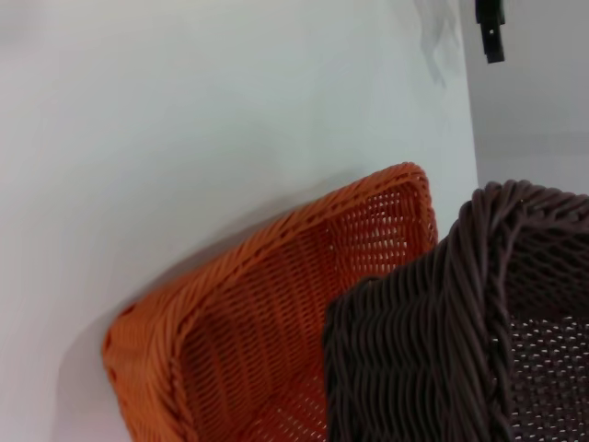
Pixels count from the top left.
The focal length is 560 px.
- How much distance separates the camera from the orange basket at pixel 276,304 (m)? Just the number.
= 0.439
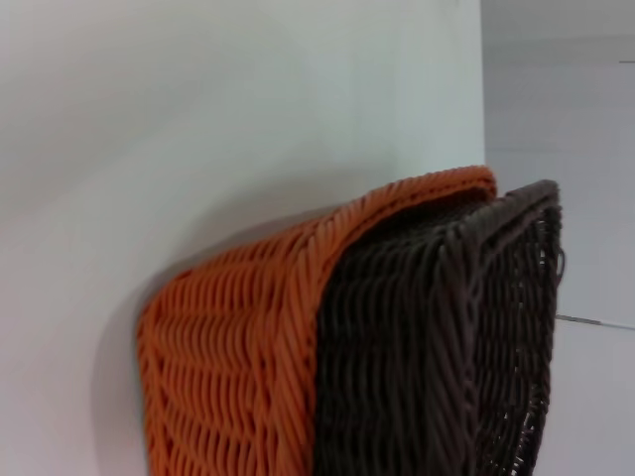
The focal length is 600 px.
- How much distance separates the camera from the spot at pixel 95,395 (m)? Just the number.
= 0.238
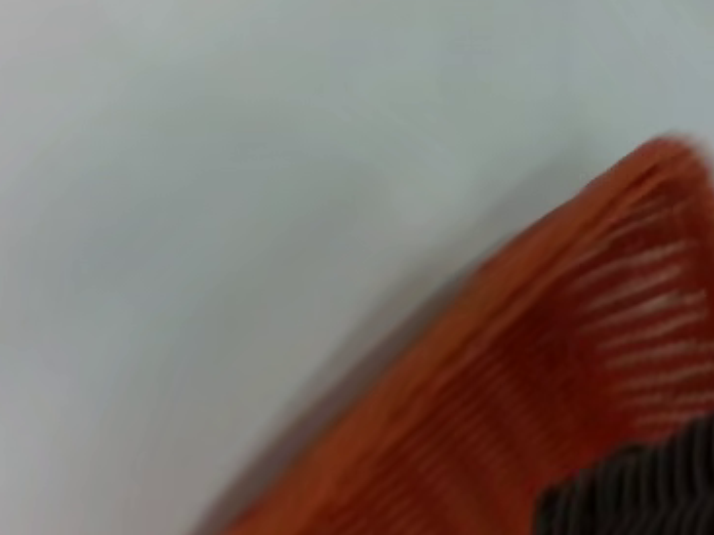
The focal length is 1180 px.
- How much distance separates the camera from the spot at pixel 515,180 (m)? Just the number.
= 0.496
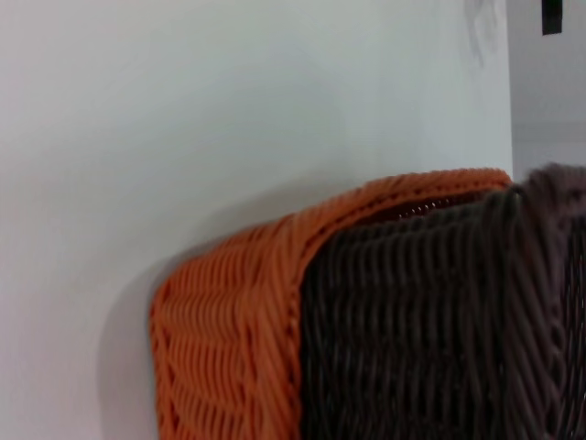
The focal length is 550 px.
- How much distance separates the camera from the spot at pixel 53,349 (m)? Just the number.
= 0.216
